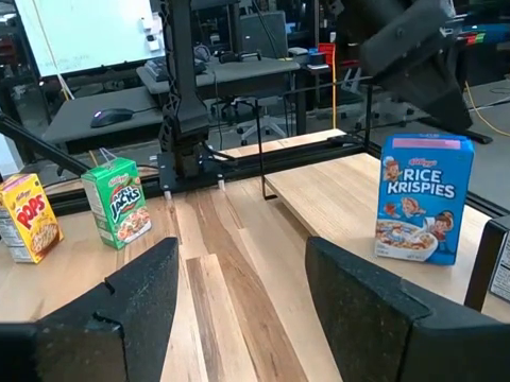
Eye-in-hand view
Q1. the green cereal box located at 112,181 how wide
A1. 78 millimetres

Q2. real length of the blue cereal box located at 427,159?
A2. 132 millimetres

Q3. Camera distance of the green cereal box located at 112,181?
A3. 484 millimetres

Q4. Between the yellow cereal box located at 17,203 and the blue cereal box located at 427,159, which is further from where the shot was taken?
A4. the yellow cereal box

